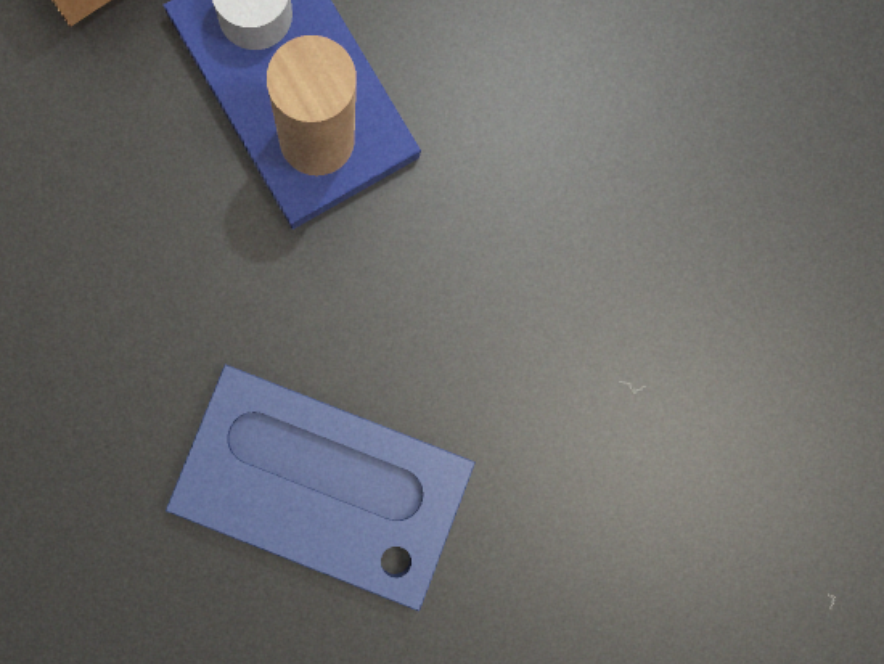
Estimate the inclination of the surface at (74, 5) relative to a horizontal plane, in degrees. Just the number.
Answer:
90
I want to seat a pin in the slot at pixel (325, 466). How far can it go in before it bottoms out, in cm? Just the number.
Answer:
0.5
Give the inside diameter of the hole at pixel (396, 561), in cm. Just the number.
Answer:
1.1
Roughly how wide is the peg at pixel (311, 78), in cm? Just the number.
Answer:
2.9
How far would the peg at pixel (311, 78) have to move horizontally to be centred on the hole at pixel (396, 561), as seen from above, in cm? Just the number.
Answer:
16.3
